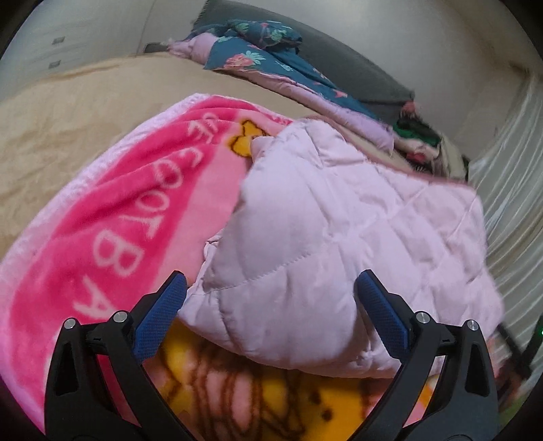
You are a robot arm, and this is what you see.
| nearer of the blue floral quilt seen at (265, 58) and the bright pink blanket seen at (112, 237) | the bright pink blanket |
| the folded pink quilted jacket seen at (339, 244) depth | 4 inches |
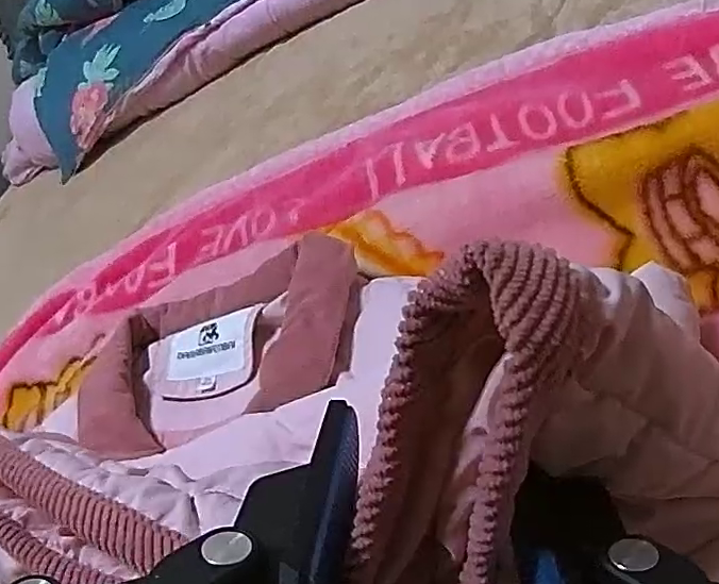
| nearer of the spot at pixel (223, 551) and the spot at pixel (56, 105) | the spot at pixel (223, 551) |
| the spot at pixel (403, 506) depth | 3 inches |
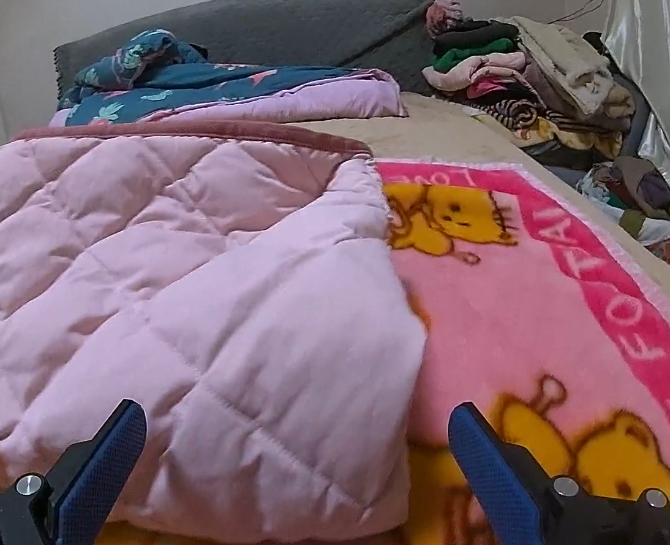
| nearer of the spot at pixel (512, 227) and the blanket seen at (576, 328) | the blanket seen at (576, 328) |
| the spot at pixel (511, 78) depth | 48 inches |
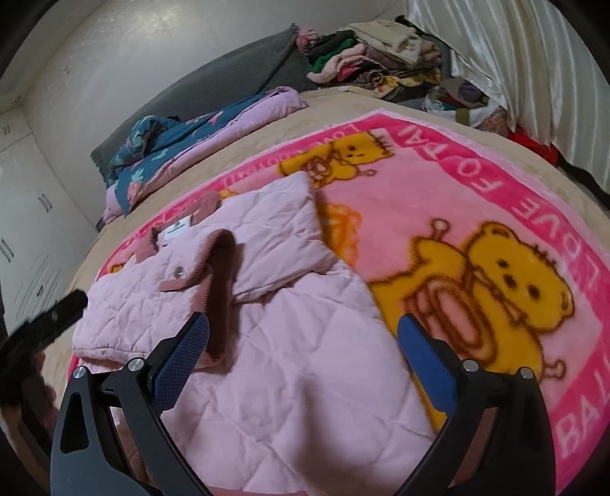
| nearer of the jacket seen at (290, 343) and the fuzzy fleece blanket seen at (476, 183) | the jacket |
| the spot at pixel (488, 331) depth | 5 inches |
